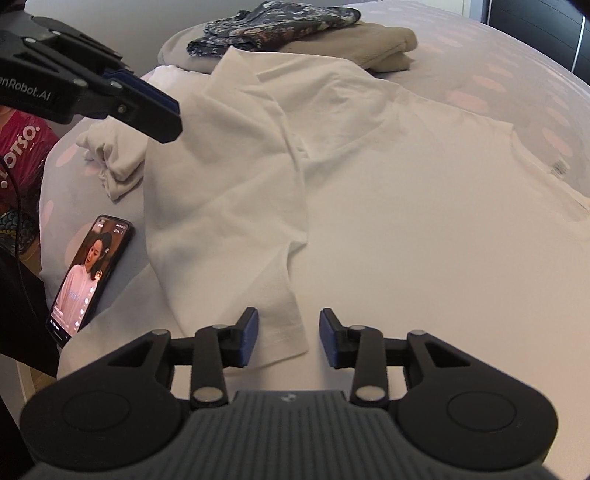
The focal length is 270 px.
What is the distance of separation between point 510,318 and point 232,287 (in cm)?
22.8

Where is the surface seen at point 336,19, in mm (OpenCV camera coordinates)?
(79, -381, 339)

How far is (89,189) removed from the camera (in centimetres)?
32.7

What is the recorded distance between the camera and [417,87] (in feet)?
1.140

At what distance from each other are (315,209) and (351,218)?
33mm

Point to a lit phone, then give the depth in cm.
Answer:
(90,280), 23.2 cm

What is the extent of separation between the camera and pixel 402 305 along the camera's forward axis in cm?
19.2

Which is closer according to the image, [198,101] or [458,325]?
[458,325]

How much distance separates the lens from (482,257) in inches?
7.91

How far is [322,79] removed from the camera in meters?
0.271

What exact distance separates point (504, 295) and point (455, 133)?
21.6 cm

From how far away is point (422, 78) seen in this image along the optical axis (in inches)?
14.40

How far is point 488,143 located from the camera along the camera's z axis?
0.273m

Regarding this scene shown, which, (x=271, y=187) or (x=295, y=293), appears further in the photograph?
(x=271, y=187)

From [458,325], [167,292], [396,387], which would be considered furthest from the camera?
[167,292]

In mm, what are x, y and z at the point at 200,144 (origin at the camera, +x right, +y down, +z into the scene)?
(-77, -89, 219)

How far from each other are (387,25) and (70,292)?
0.935m

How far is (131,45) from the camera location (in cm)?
94.9
